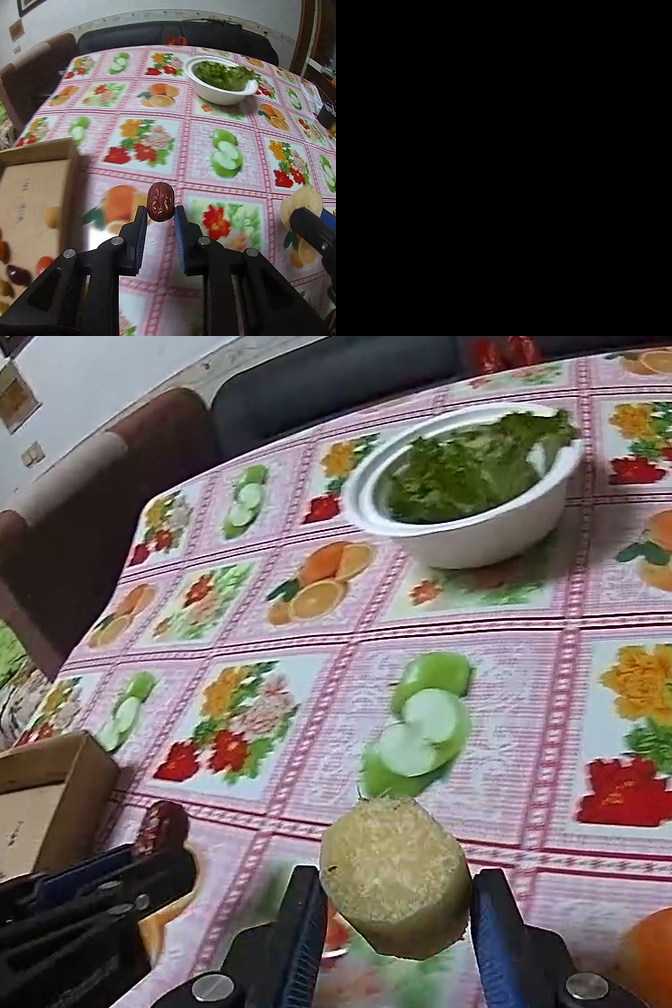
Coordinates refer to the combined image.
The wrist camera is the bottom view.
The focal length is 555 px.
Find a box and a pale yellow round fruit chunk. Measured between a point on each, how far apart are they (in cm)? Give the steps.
Box: pixel (21, 815), depth ≈ 34.5 cm
Pale yellow round fruit chunk: pixel (392, 887), depth ≈ 10.7 cm
Offset in the image plane ≈ 28.2 cm
Depth offset = 34.5 - 10.7 = 23.8 cm
Total distance = √(offset in the image plane² + depth offset²) = √(28.2² + 23.8²) = 36.9 cm
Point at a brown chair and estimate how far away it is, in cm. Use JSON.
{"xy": [84, 500], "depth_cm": 125.0}
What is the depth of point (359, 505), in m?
0.317
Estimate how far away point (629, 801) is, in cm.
19.0
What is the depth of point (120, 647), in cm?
45.1
